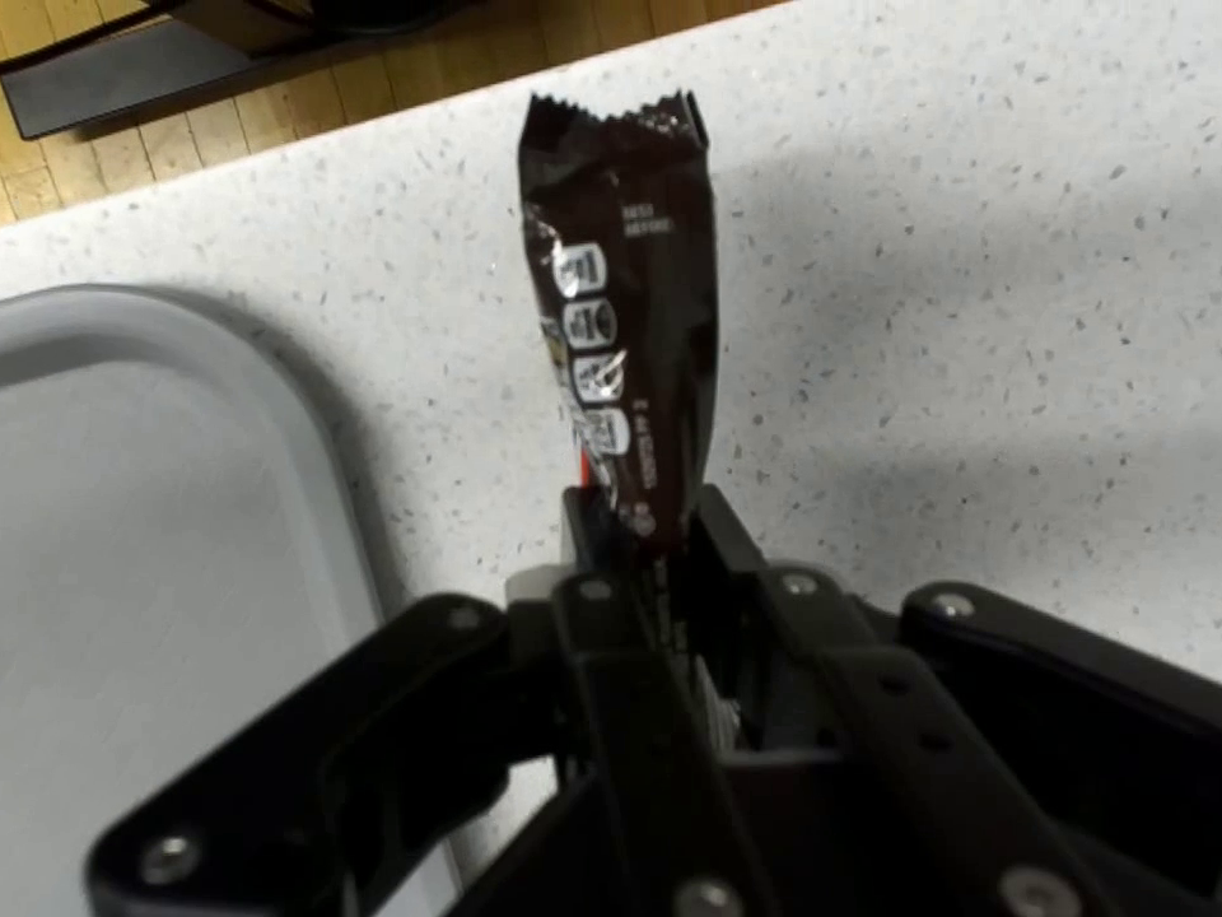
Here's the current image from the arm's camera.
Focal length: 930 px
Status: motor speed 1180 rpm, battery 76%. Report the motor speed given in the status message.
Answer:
1180 rpm
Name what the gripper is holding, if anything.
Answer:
a dark brown wrapped snack bar
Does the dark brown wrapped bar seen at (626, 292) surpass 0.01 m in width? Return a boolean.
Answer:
True
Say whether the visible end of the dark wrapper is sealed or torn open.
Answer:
sealed
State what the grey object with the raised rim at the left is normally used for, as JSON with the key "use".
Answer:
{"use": "holding or carrying items"}
